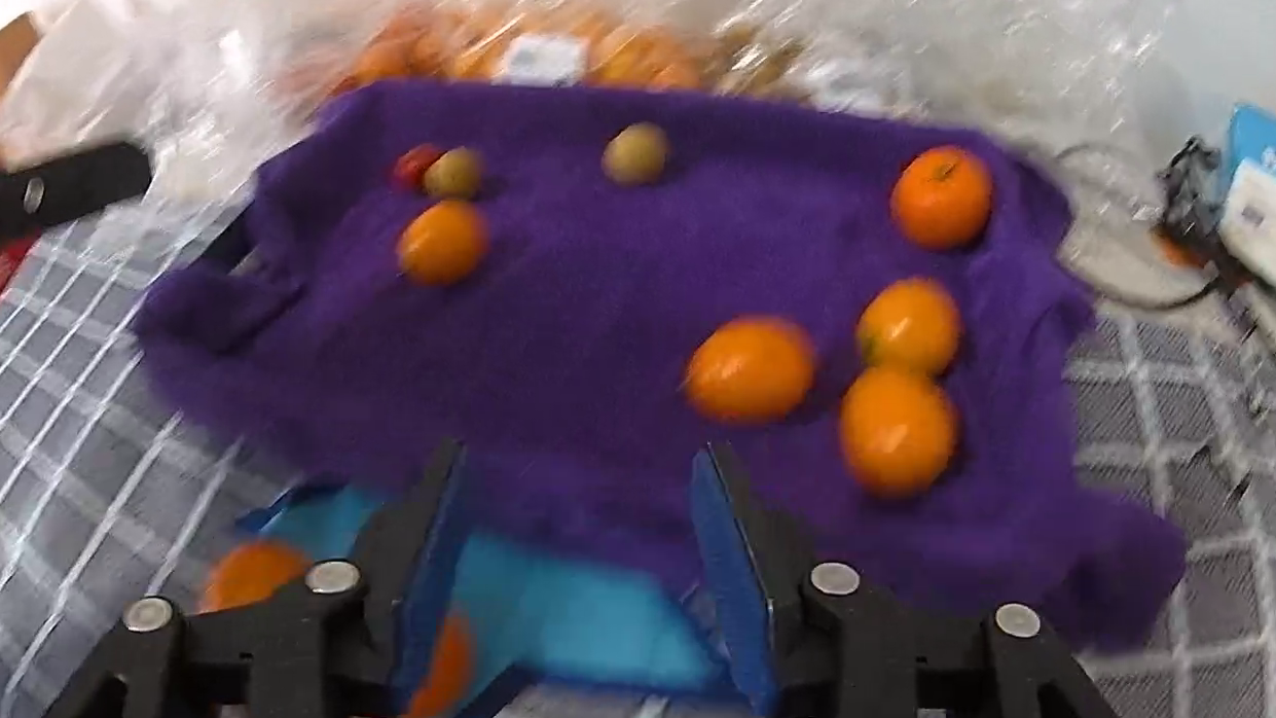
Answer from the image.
<question>What does the orange near column 753, row 369 measure across (inches)?</question>
<answer>1.5 inches.</answer>
